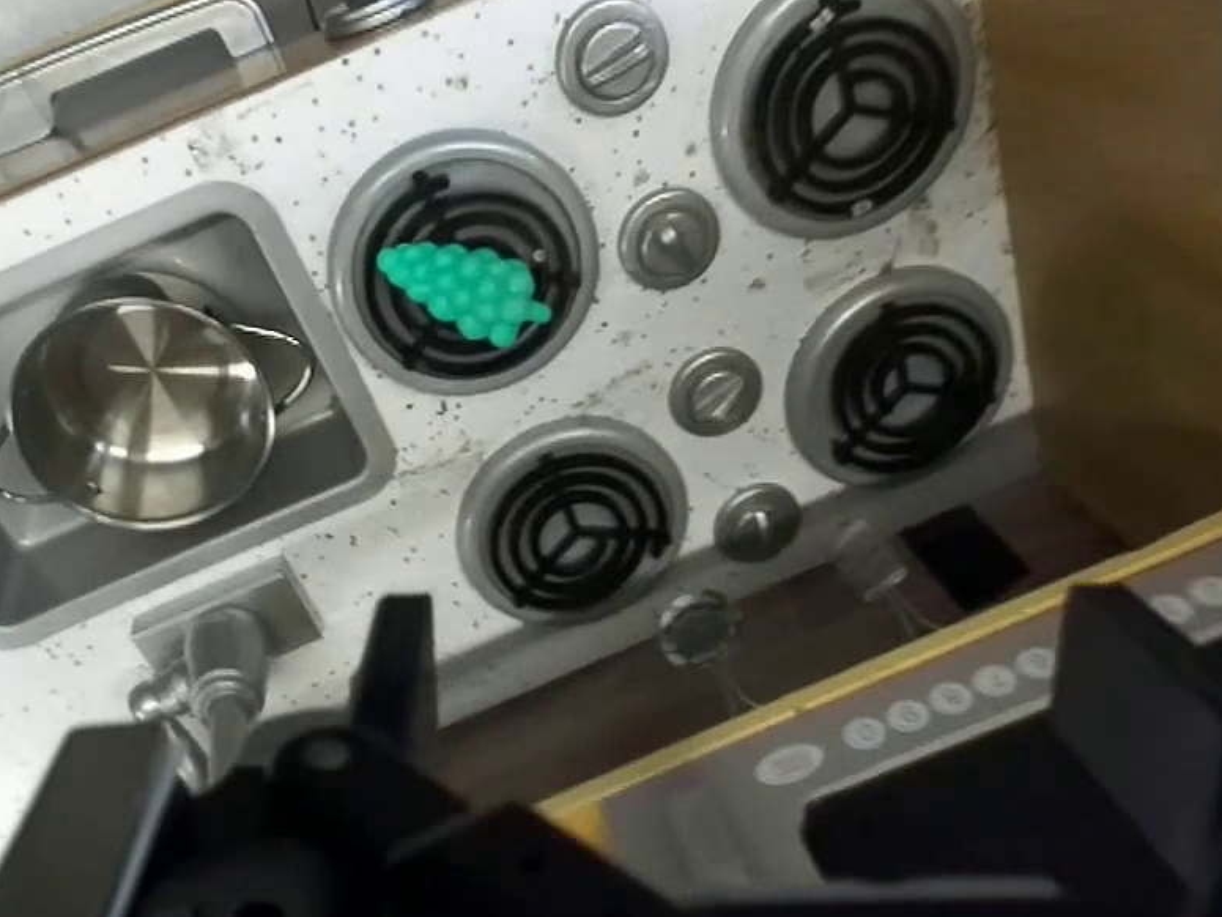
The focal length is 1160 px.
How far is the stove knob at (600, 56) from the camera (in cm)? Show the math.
Real size ≈ 5.2 cm
Edge pixels: (556, 56), (668, 56)
Size in pixels = 668 − 556 = 112 px
Distance = focal length × real size / size in pixels = 1160 × 5.2 / 112 = 53.9 cm
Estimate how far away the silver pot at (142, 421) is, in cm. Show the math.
Real size ≈ 13.0 cm
Edge pixels: (12, 378), (269, 452)
Size in pixels = √((269 − 12)² + (452 − 378)²) = 267 px
Distance = focal length × real size / size in pixels = 1160 × 13.0 / 267 = 56.5 cm
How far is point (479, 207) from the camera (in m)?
0.55
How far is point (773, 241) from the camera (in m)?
0.60
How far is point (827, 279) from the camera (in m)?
0.62
